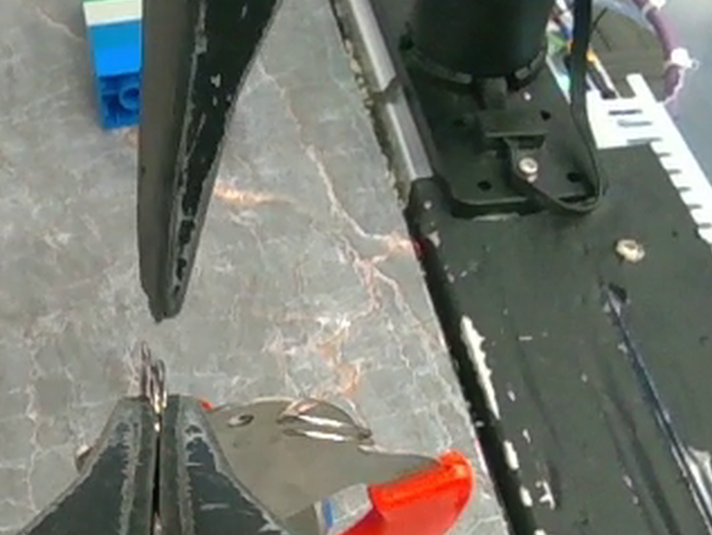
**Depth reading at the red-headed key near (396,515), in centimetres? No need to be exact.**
19 centimeters

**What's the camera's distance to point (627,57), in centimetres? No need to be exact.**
52 centimeters

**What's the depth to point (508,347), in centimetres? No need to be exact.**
39 centimeters

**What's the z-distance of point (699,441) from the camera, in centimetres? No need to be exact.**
37 centimeters

